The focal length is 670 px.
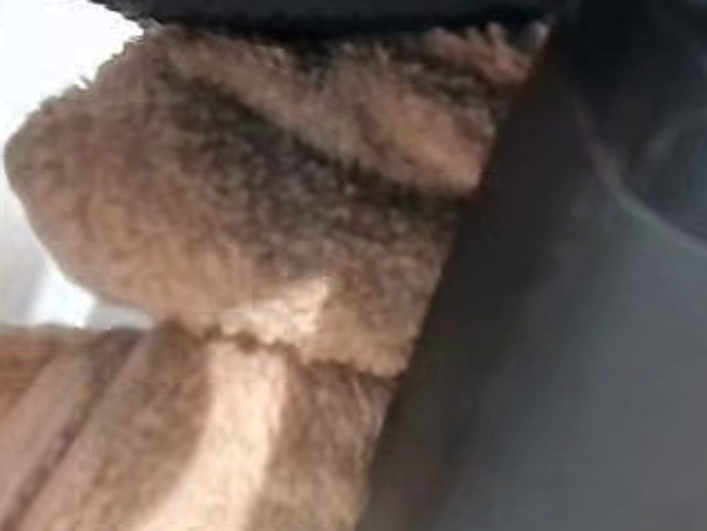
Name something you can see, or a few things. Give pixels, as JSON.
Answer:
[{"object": "cloth", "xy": [182, 341]}]

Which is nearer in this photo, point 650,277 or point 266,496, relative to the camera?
point 650,277

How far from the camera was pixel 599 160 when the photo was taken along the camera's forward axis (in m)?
0.054

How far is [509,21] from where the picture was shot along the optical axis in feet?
0.224

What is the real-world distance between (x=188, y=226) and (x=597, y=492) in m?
0.048

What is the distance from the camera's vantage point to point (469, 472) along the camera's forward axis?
65 millimetres

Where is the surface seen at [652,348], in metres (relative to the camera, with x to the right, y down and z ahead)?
(0.025, 0.007, 0.056)

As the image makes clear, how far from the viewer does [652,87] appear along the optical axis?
0.051 meters

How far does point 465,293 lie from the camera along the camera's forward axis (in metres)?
0.067

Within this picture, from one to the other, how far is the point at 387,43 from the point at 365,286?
27mm

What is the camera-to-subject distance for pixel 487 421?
63 millimetres

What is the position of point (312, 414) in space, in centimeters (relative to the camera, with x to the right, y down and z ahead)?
(-0.5, 1.7, 8.0)

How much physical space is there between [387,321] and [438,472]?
0.017 meters

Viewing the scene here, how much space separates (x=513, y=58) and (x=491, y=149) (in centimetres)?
1.1

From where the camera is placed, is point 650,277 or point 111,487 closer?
point 650,277

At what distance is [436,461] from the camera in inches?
2.67

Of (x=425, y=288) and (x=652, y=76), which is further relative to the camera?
(x=425, y=288)

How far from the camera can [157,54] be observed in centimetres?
7.4
